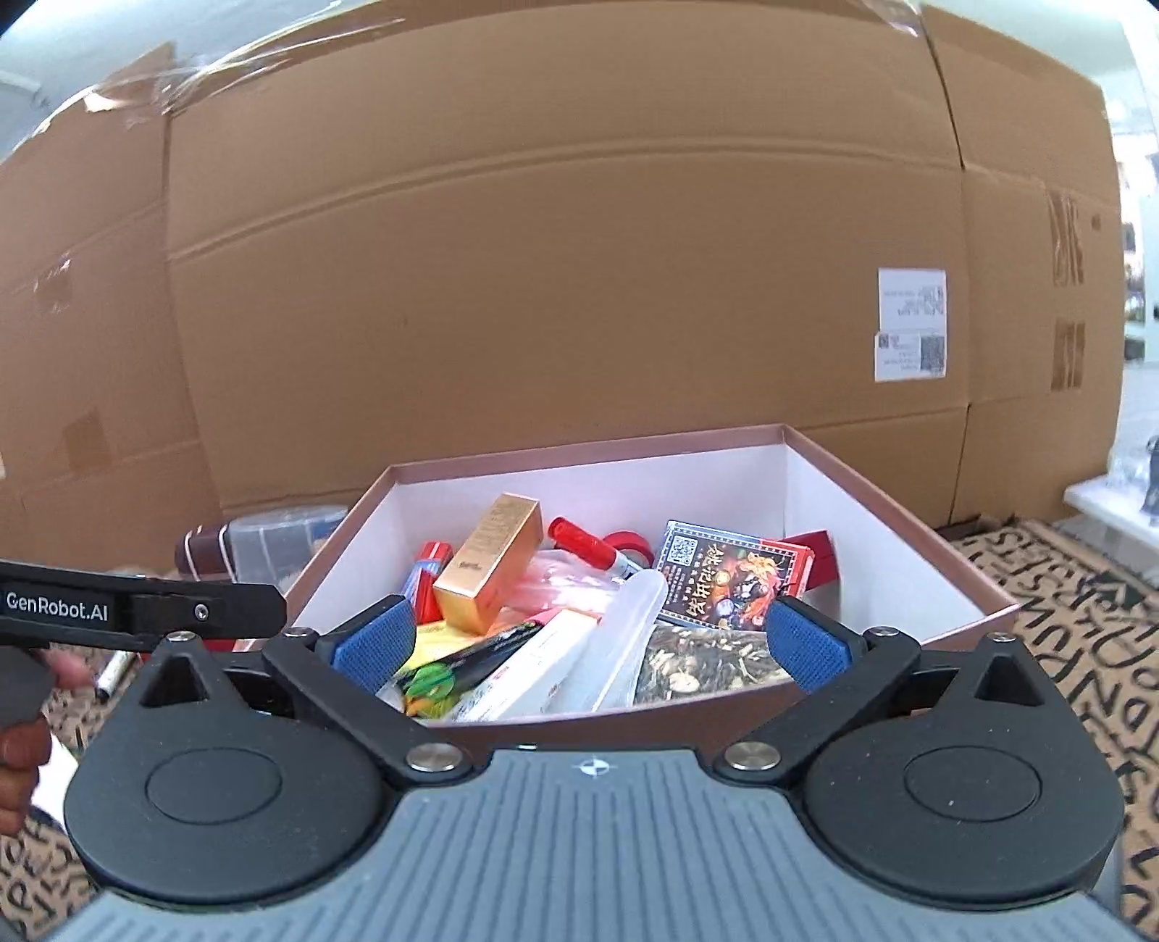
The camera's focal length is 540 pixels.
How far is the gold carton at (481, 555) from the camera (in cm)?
29.5
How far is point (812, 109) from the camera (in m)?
0.322
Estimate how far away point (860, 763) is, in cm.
5.1
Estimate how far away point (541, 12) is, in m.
0.292
